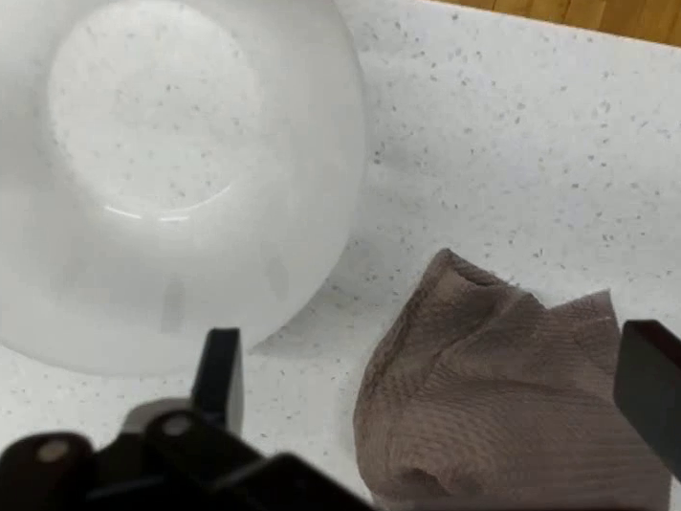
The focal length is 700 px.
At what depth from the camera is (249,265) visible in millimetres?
328

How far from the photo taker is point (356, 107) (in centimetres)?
25.6

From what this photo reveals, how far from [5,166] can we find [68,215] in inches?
1.49

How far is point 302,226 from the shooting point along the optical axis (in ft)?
0.952

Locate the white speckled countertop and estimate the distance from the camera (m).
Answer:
(590,165), 0.358 m

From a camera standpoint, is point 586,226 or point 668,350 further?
point 586,226

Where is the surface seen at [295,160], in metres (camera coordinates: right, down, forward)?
(-0.021, -0.044, 0.322)

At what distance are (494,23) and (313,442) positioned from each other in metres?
0.250

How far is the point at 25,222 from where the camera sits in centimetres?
32.7

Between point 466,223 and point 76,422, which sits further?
point 76,422

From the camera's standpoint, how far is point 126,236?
35.2 cm

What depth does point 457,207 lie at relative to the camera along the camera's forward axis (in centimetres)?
36.4

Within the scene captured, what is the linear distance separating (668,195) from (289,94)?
0.198 metres

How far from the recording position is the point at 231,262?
337 mm

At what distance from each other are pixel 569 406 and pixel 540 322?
45 mm

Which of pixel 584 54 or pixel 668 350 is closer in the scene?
pixel 668 350

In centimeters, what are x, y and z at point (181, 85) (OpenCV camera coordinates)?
(-7.7, -8.2, 33.6)

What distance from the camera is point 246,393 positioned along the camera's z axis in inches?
15.76
